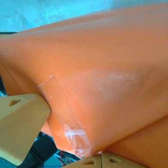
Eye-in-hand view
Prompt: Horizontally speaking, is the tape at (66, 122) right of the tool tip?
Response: No

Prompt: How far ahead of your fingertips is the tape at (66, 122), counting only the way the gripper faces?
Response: 0.4in

